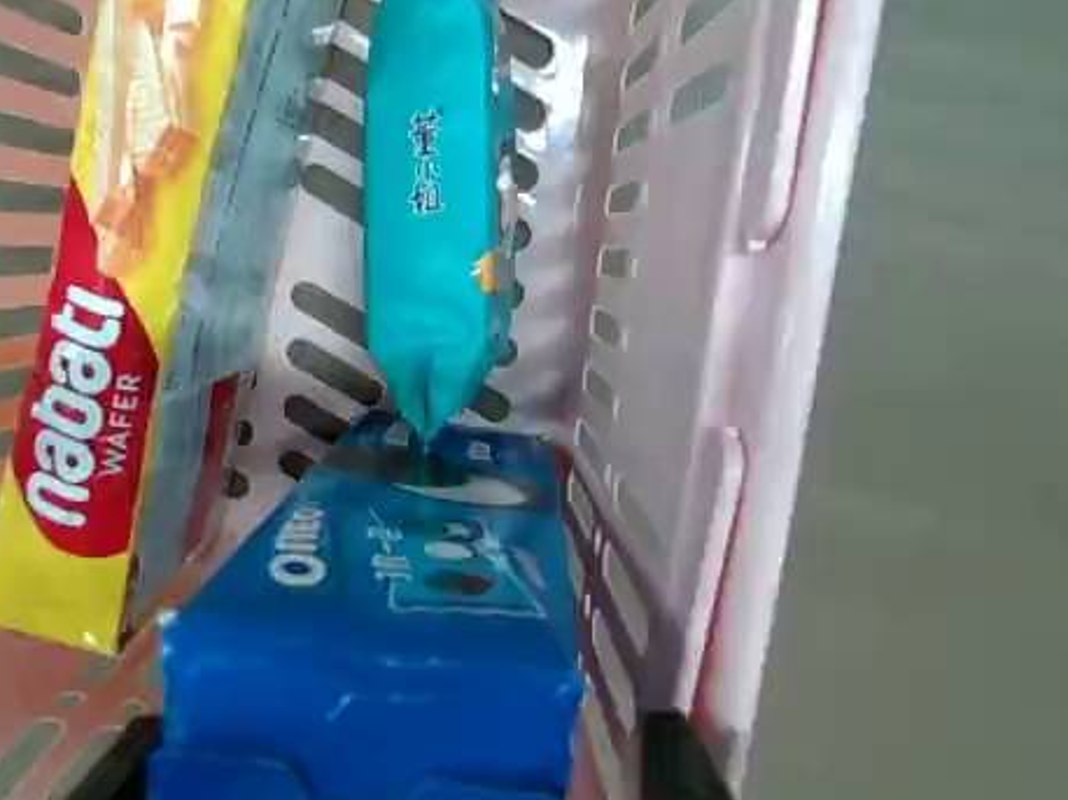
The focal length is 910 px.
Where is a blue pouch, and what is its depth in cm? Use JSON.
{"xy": [360, 768], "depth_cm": 12.4}
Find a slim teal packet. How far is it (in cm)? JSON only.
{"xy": [439, 117], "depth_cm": 23.1}
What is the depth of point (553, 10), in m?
0.267
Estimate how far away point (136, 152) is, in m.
0.186
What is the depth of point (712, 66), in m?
0.161
